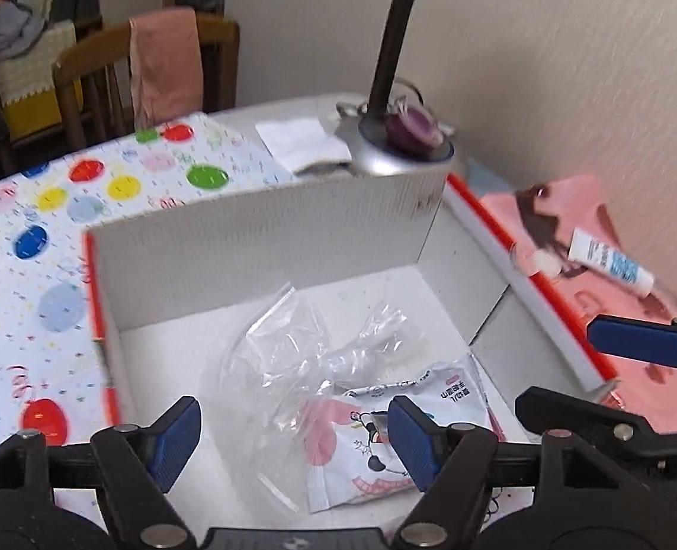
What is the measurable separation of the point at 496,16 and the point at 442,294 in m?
0.423

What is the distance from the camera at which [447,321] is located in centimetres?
38.1

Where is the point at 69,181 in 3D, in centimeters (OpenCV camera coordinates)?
(-29.8, -11.0, 42.4)

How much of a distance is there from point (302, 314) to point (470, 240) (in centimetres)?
14.5

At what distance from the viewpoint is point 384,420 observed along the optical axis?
27.5cm

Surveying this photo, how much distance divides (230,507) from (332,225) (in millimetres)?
213

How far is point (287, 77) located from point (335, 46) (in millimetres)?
168

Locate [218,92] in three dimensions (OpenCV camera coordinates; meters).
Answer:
(-0.286, -0.454, 0.999)

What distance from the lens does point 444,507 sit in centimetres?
6.6

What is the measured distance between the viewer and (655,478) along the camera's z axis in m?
0.095

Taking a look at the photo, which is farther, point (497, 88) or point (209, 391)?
point (497, 88)

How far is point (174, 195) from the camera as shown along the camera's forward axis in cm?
43.7

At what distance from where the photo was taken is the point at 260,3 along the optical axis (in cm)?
82.8

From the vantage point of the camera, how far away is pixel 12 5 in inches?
48.60

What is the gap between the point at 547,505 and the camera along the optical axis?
6.2 cm

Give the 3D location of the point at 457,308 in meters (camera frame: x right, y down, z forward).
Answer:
(0.102, 0.027, 0.371)

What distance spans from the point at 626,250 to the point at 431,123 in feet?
1.058

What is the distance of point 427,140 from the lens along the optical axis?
0.479m

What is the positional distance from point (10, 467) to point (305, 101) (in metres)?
0.631

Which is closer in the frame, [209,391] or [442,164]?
[209,391]

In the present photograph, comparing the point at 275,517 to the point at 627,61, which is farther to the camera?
the point at 627,61

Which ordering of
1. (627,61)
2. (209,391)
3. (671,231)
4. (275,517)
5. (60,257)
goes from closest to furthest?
1. (275,517)
2. (209,391)
3. (60,257)
4. (627,61)
5. (671,231)

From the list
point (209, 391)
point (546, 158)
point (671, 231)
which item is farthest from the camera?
point (546, 158)
